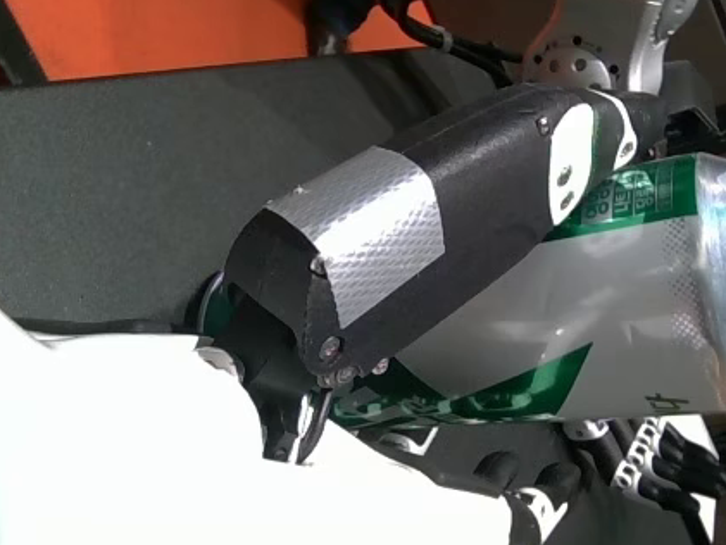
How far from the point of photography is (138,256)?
18.1 centimetres

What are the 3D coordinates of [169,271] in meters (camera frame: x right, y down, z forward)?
(-0.051, 0.000, 0.187)

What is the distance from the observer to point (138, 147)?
19.1 cm

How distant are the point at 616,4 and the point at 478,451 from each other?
7.41 inches

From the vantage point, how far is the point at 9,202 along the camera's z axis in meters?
0.158

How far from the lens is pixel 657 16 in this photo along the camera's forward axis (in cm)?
25.5

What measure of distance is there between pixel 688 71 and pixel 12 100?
12.16 inches

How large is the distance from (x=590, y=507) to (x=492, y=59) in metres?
0.239

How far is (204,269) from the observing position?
0.196 metres

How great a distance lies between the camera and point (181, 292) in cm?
18.8

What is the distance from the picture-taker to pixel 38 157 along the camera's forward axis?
0.547 feet

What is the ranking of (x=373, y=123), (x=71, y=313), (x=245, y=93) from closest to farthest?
(x=71, y=313), (x=245, y=93), (x=373, y=123)

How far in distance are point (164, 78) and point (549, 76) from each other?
165 mm

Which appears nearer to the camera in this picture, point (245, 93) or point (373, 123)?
point (245, 93)

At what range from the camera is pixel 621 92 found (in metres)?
0.162

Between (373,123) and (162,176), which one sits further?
(373,123)

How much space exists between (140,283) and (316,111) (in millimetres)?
113

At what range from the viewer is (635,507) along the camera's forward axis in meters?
0.399

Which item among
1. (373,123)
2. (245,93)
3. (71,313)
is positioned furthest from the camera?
(373,123)

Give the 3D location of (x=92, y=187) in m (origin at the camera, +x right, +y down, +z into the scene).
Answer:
(-0.067, -0.022, 0.176)

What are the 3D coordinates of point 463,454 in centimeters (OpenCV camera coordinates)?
(4.0, 7.1, 26.7)

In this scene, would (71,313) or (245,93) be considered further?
(245,93)

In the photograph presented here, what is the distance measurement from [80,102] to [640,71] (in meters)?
0.217
